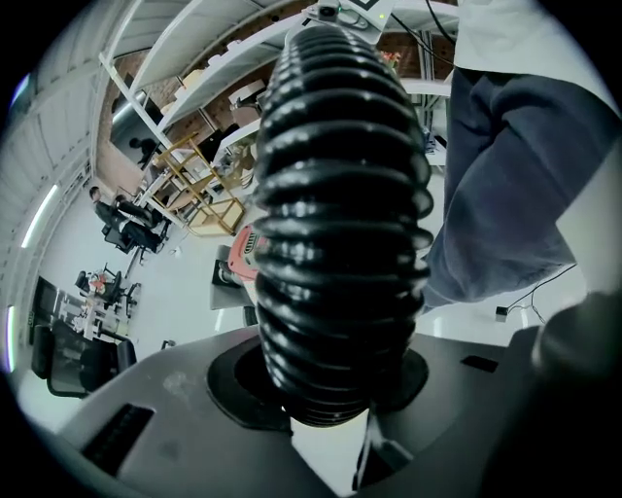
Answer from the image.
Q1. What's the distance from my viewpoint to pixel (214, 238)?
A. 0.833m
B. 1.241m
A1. B. 1.241m

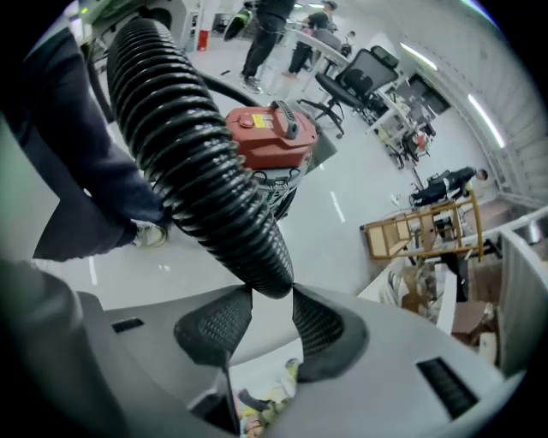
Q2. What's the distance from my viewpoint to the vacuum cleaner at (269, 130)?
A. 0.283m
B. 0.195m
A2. A. 0.283m

